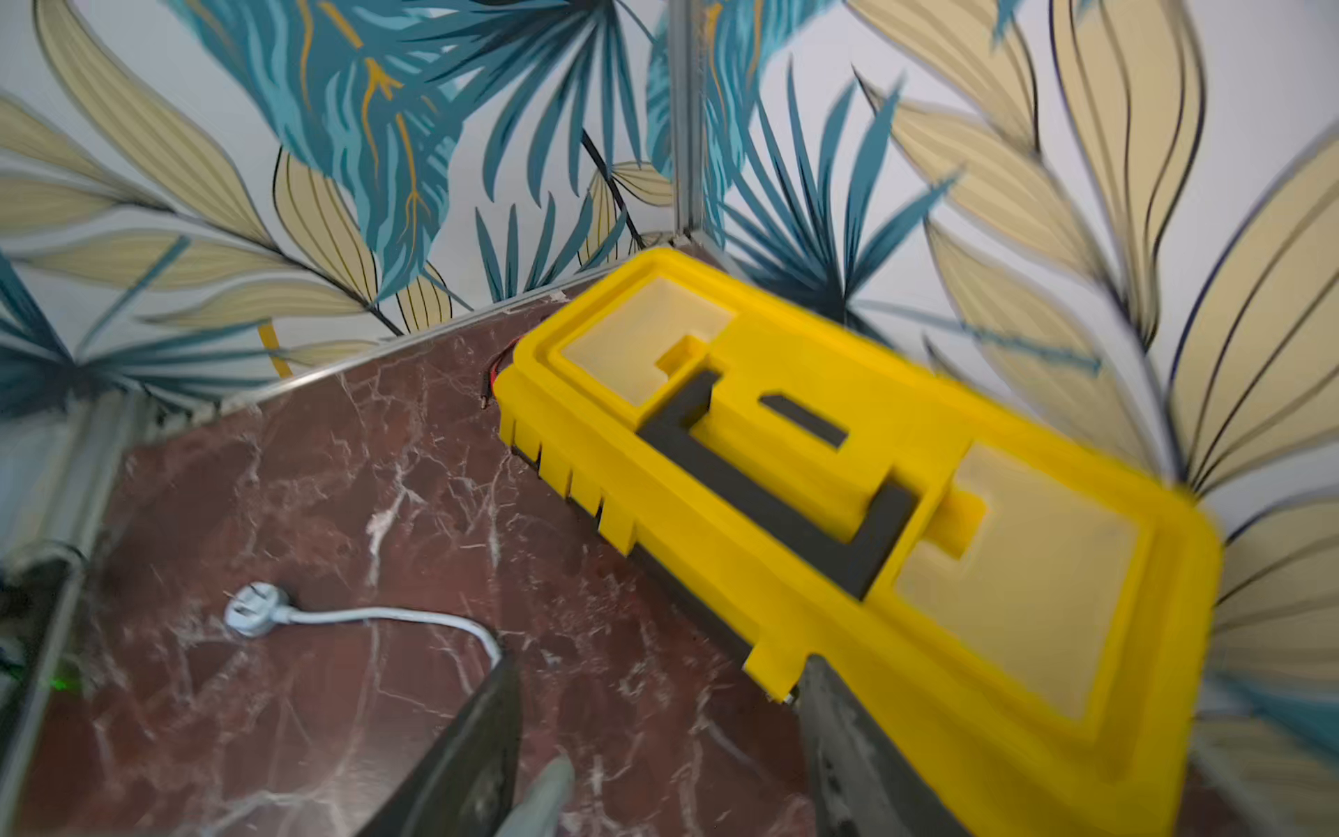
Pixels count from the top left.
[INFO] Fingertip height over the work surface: 277 mm
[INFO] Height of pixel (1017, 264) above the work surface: 179 mm
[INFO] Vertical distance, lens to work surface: 382 mm
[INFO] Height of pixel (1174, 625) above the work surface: 182 mm
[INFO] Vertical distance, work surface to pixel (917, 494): 175 mm
